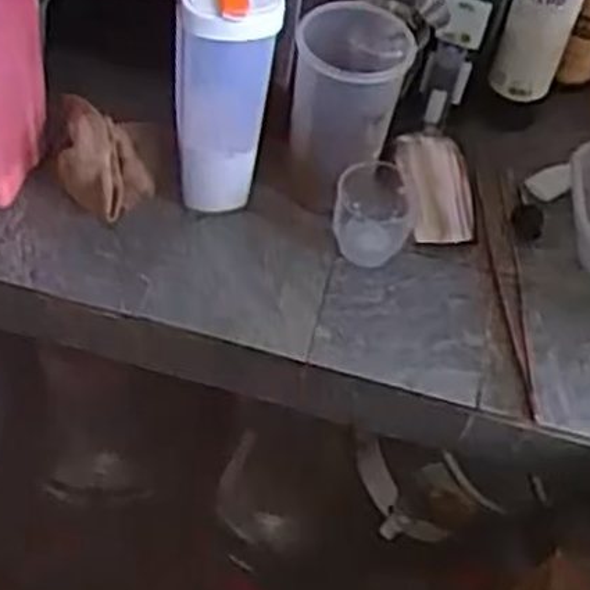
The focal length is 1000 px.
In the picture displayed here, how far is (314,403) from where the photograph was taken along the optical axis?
0.904m

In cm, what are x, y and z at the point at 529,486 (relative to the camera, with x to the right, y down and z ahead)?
(28.7, 23.4, 125.4)

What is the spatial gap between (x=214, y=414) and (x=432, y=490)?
29.2 cm

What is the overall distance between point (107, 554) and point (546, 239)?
2.445 ft

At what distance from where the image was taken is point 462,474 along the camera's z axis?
126.2 centimetres

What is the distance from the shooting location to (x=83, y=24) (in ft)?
3.226

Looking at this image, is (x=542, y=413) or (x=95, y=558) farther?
(x=95, y=558)

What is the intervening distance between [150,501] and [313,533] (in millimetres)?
217

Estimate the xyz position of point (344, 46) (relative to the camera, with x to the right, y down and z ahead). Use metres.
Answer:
(0.045, -0.223, 0.892)

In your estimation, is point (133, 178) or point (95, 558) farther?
point (95, 558)

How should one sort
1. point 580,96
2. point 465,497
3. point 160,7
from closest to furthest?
point 160,7
point 580,96
point 465,497

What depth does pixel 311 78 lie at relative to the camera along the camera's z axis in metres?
0.844

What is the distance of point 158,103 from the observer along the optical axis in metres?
1.023

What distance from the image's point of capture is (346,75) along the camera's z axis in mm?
815

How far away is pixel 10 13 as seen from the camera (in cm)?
84.1

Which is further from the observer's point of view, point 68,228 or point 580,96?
point 580,96

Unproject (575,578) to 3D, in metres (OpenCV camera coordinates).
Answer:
(0.278, 0.280, 1.023)

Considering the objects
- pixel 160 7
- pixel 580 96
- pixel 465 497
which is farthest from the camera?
pixel 465 497

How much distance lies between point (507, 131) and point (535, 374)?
301 mm

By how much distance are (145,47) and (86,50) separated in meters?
0.069

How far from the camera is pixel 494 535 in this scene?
1.295 meters

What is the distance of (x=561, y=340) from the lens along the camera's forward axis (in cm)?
90.5

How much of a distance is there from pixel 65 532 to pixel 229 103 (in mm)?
731
